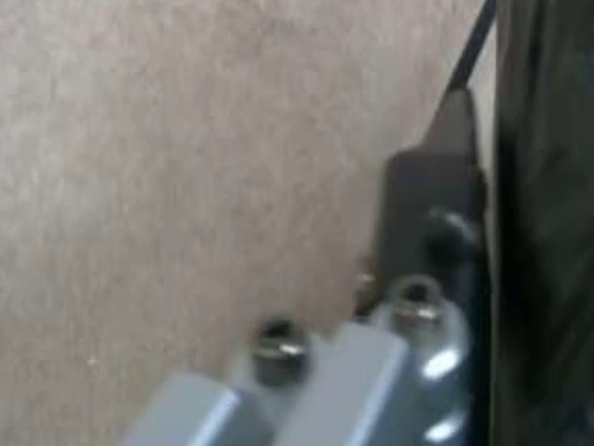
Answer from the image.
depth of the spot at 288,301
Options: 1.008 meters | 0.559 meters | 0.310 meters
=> 0.310 meters
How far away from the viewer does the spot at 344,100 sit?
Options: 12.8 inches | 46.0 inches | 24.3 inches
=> 12.8 inches
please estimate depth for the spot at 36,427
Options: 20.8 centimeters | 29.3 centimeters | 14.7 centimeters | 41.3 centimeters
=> 29.3 centimeters
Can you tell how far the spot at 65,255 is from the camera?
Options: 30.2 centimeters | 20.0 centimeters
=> 30.2 centimeters
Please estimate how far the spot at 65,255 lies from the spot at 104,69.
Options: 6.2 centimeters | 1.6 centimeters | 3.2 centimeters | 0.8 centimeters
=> 6.2 centimeters
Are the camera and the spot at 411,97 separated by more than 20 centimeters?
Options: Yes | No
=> Yes
